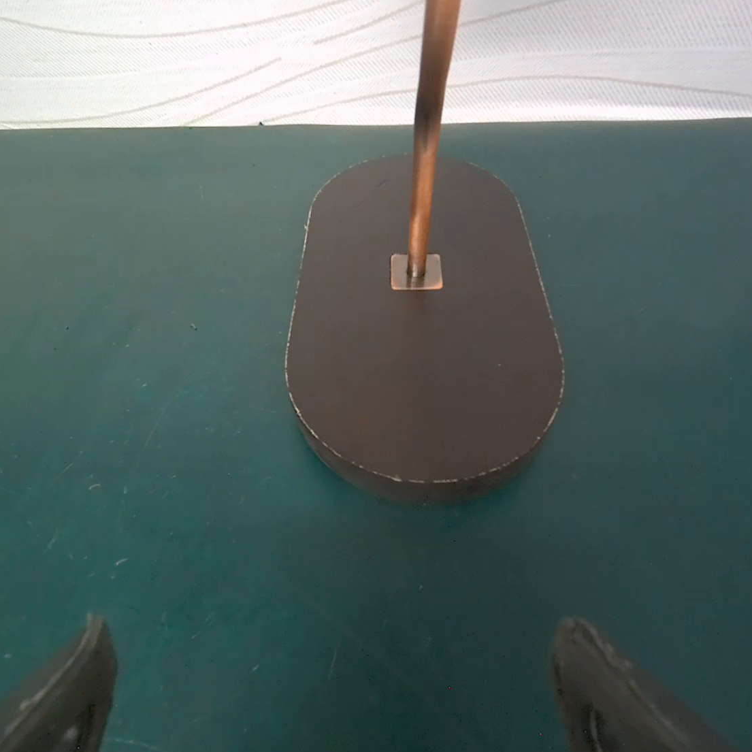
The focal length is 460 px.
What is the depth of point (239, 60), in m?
0.39
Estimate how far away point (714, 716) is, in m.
0.14
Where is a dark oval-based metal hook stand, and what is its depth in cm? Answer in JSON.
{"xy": [424, 361], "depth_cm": 20.9}
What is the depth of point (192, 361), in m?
0.25
